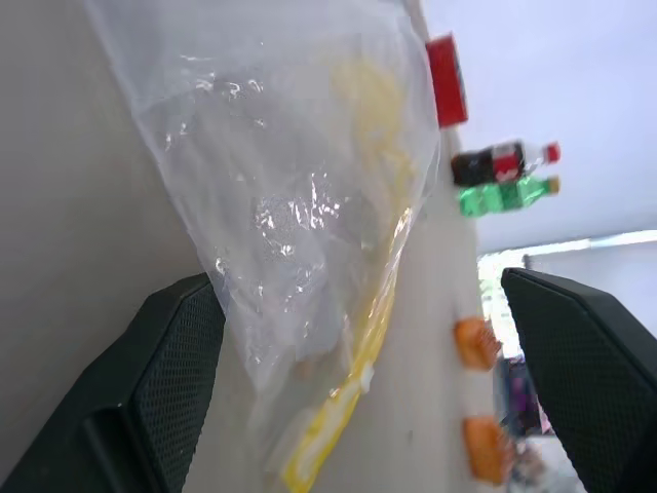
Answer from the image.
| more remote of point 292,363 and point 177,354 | point 292,363 |
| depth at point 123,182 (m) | 0.083 |
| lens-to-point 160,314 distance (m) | 0.071 |
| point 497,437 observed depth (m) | 0.355 |
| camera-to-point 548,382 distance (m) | 0.080 |
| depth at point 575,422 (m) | 0.071 |
